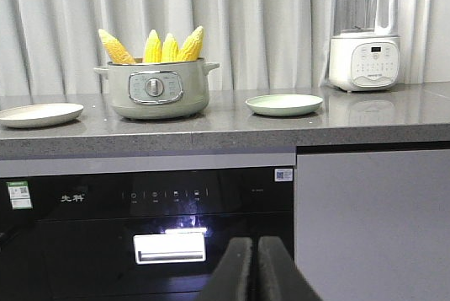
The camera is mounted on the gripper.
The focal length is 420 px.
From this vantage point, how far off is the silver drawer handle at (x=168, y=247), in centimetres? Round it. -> 98 cm
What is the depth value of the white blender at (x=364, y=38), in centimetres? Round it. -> 125 cm
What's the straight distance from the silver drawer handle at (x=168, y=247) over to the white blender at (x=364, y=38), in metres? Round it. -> 0.83 m
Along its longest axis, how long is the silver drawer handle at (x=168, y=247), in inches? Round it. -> 6 in
